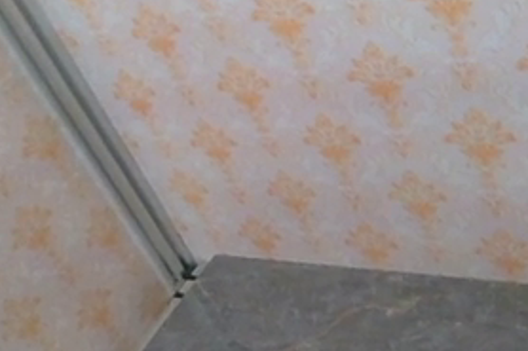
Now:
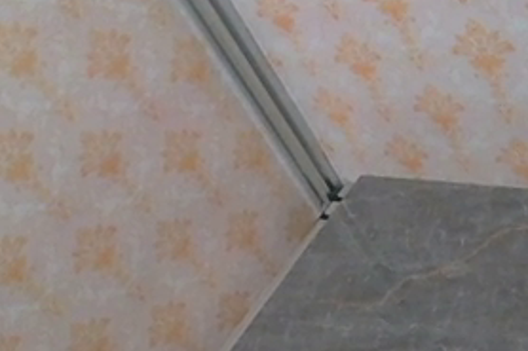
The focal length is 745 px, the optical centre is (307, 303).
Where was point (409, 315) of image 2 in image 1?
out of view
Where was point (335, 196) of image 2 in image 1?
[189, 275]
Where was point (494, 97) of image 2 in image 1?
[342, 185]
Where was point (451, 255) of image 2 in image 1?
[304, 332]
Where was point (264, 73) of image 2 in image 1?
[120, 153]
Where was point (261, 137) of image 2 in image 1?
[115, 215]
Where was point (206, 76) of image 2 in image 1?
[59, 154]
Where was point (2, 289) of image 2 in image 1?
out of view
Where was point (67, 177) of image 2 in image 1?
out of view
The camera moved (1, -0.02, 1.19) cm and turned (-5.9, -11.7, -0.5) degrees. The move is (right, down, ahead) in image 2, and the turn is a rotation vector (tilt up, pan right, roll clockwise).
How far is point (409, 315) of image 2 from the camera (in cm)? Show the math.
Same point in image 1: out of view, so can't triangulate
Estimated depth ≈ 69.6 cm
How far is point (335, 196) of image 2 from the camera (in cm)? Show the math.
Same point in image 1: (189, 275)
Lens distortion: small
With the camera's turn undone = (189, 275) rotated by (5.9, 11.7, 0.5) degrees = (342, 198)
Disparity in x = 342 − 335 = 7 px, too small to triangulate
Estimated depth ≈ 93.1 cm
